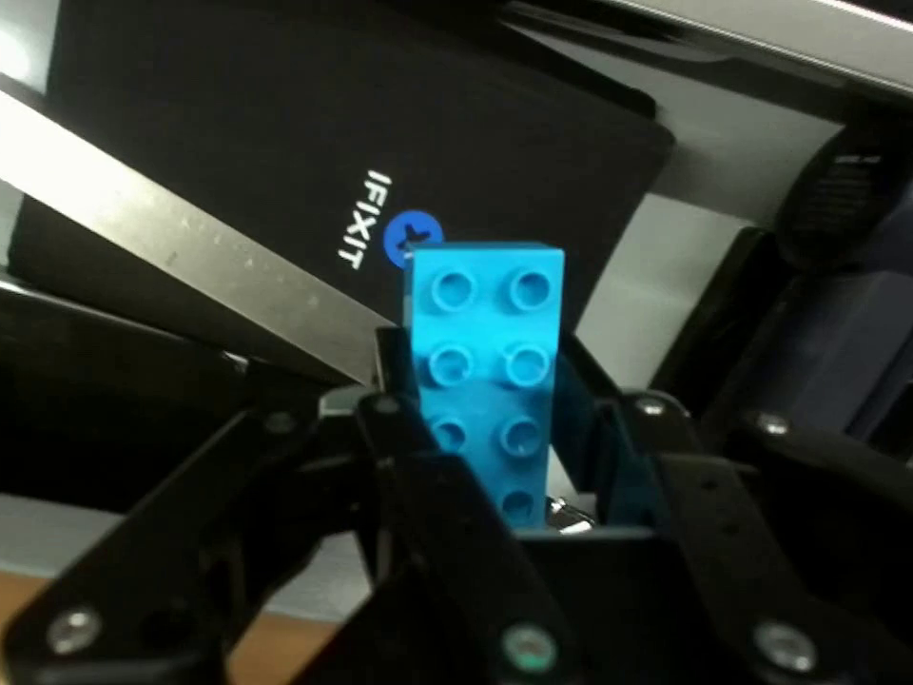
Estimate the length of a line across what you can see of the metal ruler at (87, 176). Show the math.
Actual size ≈ 2.7 cm
Opposite edges: (65, 215), (103, 151)
Size in pixels = √((103 - 65)² + (215 - 151)²) = 74 px
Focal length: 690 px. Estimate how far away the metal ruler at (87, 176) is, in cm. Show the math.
Distance = focal length · actual size / size in pixels = 690 · 2.7 / 74 = 25.2 cm
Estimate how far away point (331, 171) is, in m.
0.248
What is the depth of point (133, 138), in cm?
24.3
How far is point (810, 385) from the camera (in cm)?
25.3
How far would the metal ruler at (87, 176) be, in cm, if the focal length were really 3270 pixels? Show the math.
Distance = focal length · actual size / size in pixels = 3270 · 2.7 / 74 = 119.3 cm
